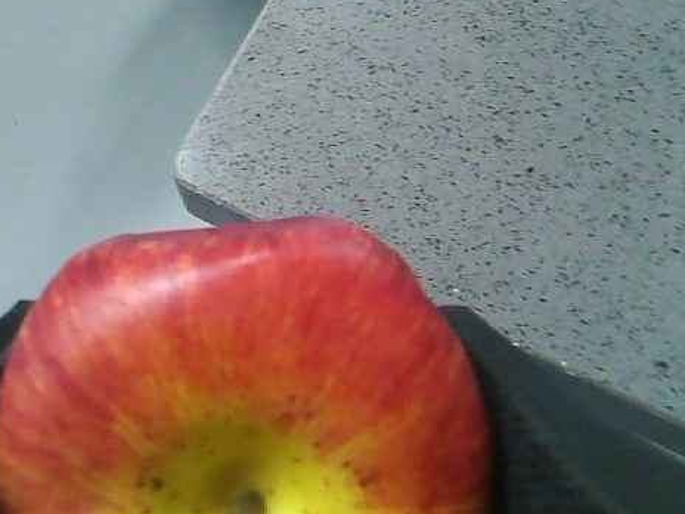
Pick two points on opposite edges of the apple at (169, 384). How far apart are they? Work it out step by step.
Real size: about 5.8 cm
Opposite edges: (0, 384), (476, 384)
Size in pixels = 476 - 0 = 476 px
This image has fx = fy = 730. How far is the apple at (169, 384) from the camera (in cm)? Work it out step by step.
Distance from the camera = focal length * real size / size in pixels = 730 * 5.8 / 476 = 8.9 cm
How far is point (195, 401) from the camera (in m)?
0.09
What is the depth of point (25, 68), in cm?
137.3
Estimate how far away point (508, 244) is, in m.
0.31
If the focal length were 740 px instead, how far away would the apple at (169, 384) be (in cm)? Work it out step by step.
Distance from the camera = focal length * real size / size in pixels = 740 * 5.8 / 476 = 9.0 cm
